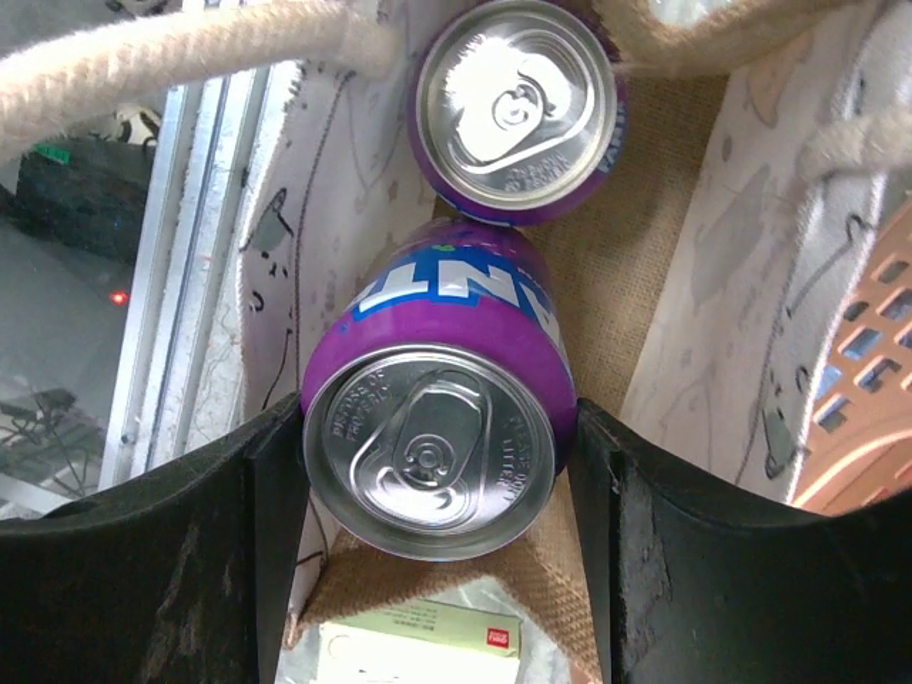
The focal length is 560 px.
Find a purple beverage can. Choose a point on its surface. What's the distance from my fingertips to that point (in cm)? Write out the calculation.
Where the fingertips would meet: pixel (455, 401), depth ≈ 14.9 cm
Purple beverage can: pixel (438, 395), depth ≈ 11.4 cm
Forward = object depth - fingertip depth = 11.4 - 14.9 = -3.5 cm
Right of the fingertips ≈ -0.3 cm
Down from the fingertips ≈ -0.5 cm
Straight-line distance = sqrt(forward^2 + right^2 + down^2) = sqrt((-3.5)^2 + (-0.3)^2 + (-0.5)^2) = 3.5 cm
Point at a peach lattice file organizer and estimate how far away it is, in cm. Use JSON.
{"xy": [859, 438], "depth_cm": 19.5}
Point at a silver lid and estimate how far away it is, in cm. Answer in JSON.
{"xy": [429, 445], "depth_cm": 11.8}
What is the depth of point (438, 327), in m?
0.11
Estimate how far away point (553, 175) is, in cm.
15.6
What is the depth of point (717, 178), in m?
0.23
